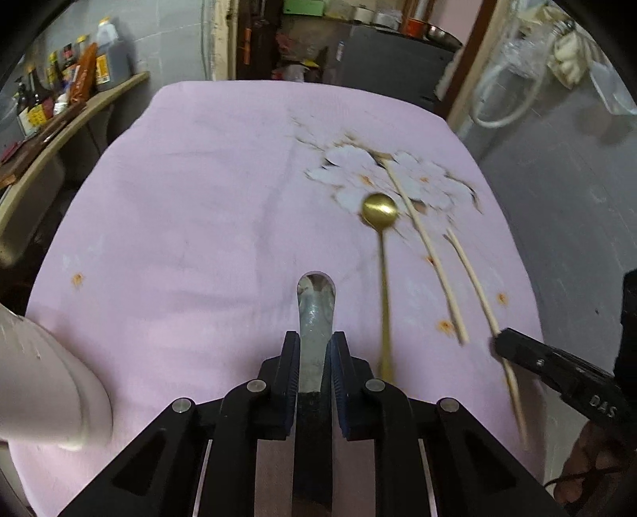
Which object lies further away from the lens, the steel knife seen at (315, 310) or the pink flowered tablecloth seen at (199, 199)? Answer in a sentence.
As for the steel knife seen at (315, 310) and the pink flowered tablecloth seen at (199, 199), the farther away is the pink flowered tablecloth.
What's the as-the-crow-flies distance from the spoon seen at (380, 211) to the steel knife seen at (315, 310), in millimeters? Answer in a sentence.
The direct distance between the spoon seen at (380, 211) and the steel knife seen at (315, 310) works out to 86 millimeters.
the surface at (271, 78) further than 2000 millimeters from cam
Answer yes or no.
No
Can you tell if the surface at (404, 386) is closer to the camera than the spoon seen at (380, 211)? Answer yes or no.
Yes
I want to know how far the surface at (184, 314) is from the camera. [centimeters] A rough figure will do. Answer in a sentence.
The camera is separated from the surface at (184, 314) by 13 centimeters.
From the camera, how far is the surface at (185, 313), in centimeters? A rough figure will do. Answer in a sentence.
The estimated depth of the surface at (185, 313) from the camera is 13 centimeters.
